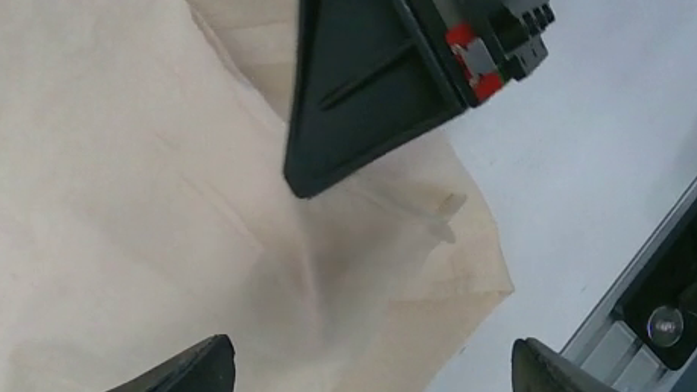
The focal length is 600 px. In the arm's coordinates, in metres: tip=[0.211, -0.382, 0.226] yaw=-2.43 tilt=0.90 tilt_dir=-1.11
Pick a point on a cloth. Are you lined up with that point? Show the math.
Cloth: at (110, 219)
Going straight down, the gripper lands at: (282, 301)
Offset right in the picture ≈ -0.091 m
Offset up in the picture ≈ 0.044 m
Picture right, in the arm's axes = (cos(yaw), sin(yaw)) = (cos(-2.43), sin(-2.43)) = (-0.757, -0.653)
Picture up, in the arm's axes = (-sin(yaw), cos(yaw)) = (0.653, -0.757)
Move = offset right * picture right + offset up * picture up = -0.091 * (-0.757, -0.653) + 0.044 * (0.653, -0.757) = (0.098, 0.026) m
New position = tip + move = (0.211, -0.382) + (0.098, 0.026) = (0.309, -0.356) m
Distance to move = sqrt(0.098^2 + 0.026^2) = 0.101 m
Lined up (within 0.02 m)? 0.101 >= 0.02, so no
